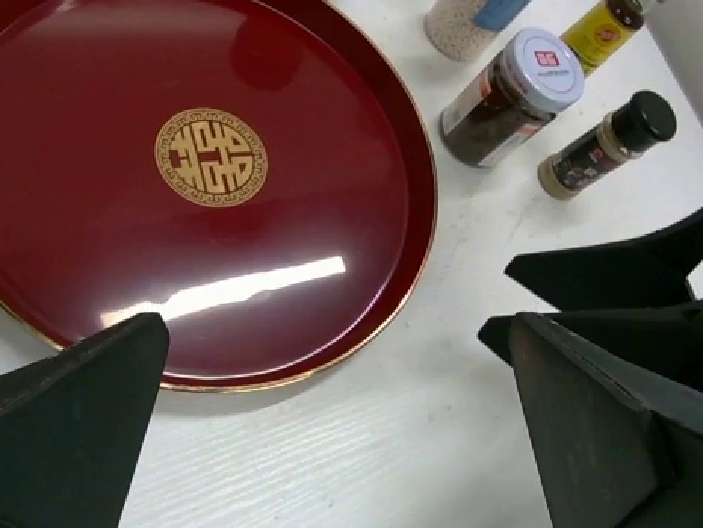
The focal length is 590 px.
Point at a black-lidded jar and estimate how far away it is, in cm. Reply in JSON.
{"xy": [643, 123], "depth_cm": 40.8}
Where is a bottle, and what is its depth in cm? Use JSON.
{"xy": [613, 21], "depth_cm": 44.6}
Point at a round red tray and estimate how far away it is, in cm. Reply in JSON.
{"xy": [159, 130], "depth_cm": 36.4}
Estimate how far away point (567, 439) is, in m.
0.111
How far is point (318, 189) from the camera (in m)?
0.395
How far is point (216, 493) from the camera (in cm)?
30.9
